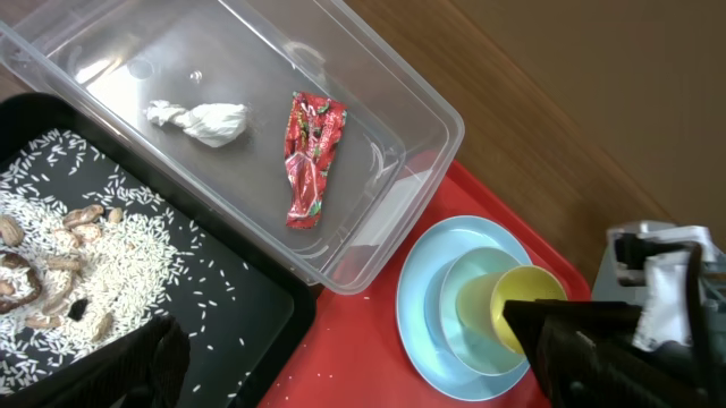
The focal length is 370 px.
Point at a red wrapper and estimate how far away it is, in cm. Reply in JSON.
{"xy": [315, 122], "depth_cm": 36.1}
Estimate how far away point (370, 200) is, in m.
0.379
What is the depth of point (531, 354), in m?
0.275
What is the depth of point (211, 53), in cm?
34.9
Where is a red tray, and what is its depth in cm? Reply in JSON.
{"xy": [348, 368], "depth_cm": 33.6}
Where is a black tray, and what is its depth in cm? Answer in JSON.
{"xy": [268, 316], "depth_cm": 31.9}
